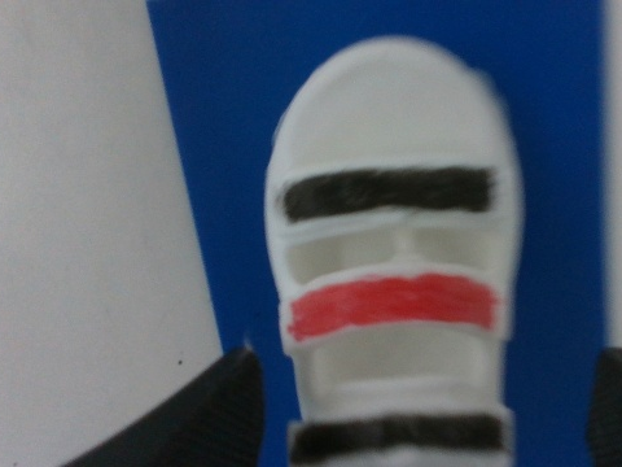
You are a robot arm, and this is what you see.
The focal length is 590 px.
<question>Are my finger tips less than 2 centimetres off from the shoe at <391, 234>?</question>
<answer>No.</answer>
